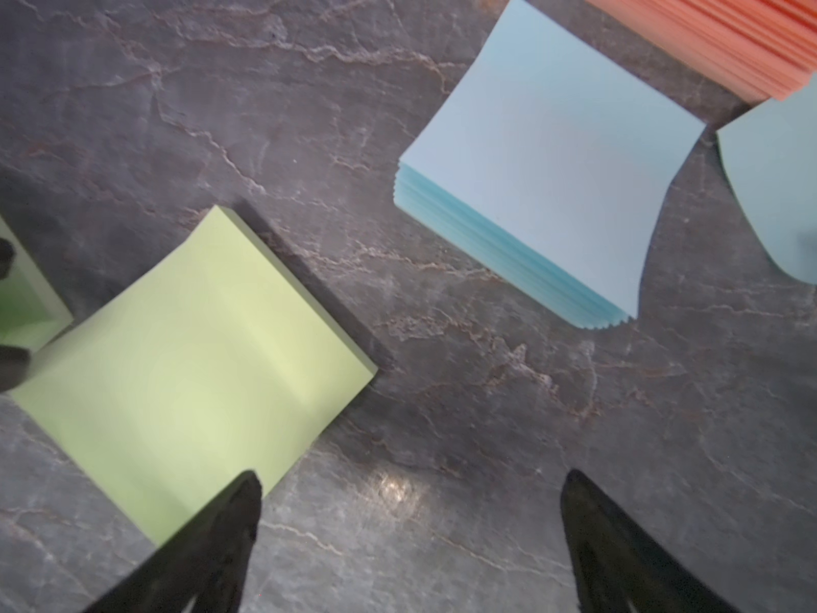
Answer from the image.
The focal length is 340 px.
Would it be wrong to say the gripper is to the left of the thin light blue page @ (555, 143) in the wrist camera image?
no
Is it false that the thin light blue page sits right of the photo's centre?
no
